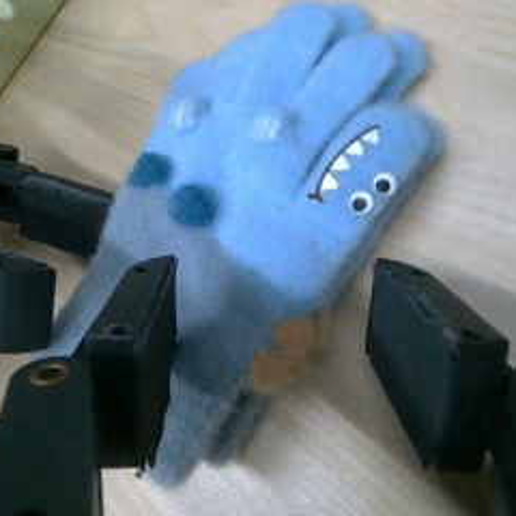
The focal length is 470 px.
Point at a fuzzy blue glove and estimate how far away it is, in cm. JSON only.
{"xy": [289, 151], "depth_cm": 12.5}
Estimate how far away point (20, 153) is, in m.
0.22
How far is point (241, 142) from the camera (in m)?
0.13
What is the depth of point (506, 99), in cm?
11.6
